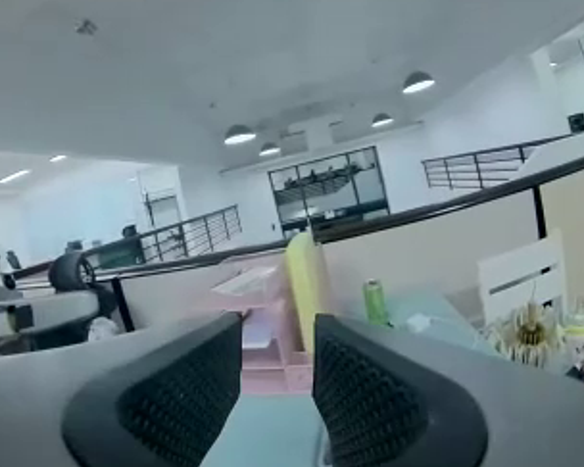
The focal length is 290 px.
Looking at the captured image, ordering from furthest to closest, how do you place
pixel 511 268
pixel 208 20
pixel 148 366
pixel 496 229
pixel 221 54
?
pixel 221 54 → pixel 208 20 → pixel 496 229 → pixel 511 268 → pixel 148 366

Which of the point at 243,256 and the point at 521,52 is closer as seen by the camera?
the point at 243,256

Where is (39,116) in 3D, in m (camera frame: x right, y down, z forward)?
(-2.869, -1.199, 2.407)

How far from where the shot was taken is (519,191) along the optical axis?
996 millimetres

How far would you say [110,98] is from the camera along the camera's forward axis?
320.8cm

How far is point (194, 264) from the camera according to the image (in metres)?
1.151

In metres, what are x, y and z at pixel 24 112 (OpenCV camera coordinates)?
(-2.932, -1.181, 2.226)

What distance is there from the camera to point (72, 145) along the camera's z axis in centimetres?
298.1

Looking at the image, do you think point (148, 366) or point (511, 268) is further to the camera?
point (511, 268)

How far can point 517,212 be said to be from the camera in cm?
100.8

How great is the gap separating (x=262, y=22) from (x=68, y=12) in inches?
92.55

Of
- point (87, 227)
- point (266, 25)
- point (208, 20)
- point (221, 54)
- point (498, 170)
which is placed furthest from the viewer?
point (87, 227)

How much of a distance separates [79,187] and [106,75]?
3379 millimetres

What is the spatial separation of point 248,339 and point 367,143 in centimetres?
720.6

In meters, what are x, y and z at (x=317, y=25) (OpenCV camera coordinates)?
(0.416, -2.953, 3.474)

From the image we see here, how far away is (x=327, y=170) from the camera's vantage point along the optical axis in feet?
23.937

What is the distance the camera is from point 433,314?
858 mm

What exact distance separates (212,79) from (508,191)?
443.6 centimetres

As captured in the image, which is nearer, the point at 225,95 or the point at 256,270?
the point at 256,270

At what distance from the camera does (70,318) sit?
0.221m

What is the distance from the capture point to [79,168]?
523.6cm

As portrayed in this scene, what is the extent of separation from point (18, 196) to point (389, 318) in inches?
328.94

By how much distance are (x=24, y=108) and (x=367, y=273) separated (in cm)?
366.9
